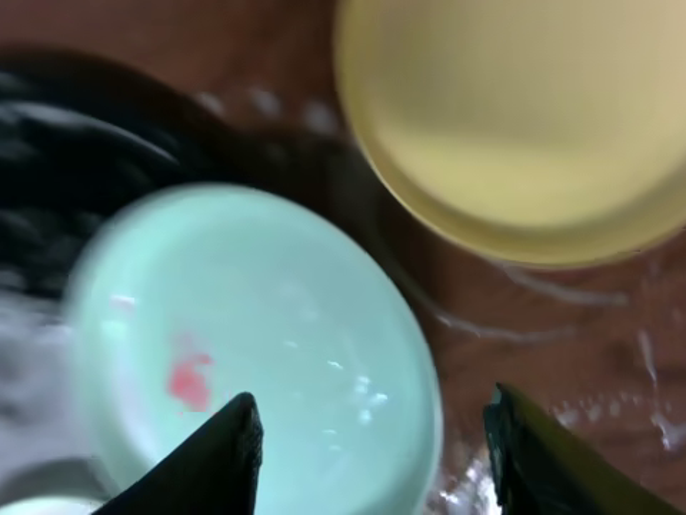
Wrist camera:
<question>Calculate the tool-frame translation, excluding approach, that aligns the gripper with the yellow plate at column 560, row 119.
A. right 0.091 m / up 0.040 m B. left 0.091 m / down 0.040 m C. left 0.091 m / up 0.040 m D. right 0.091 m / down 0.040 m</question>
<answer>A. right 0.091 m / up 0.040 m</answer>
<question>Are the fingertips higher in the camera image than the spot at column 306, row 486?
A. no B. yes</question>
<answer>B. yes</answer>
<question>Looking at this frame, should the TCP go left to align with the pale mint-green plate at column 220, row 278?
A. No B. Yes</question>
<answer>B. Yes</answer>
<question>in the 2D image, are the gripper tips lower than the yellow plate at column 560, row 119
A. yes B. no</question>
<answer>A. yes</answer>
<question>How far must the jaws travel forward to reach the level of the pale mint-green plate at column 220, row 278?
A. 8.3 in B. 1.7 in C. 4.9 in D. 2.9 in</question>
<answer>C. 4.9 in</answer>
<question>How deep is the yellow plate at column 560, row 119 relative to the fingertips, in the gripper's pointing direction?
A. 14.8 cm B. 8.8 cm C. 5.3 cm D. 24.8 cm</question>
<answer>A. 14.8 cm</answer>
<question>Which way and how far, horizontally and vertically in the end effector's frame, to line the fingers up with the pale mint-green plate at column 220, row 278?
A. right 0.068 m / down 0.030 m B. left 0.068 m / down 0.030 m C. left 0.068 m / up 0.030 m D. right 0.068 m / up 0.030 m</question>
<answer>B. left 0.068 m / down 0.030 m</answer>
